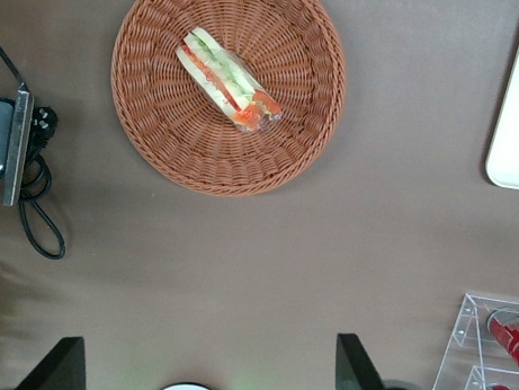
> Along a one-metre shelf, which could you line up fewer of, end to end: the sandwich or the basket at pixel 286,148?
The basket
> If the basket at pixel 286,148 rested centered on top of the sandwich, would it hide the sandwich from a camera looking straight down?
Yes
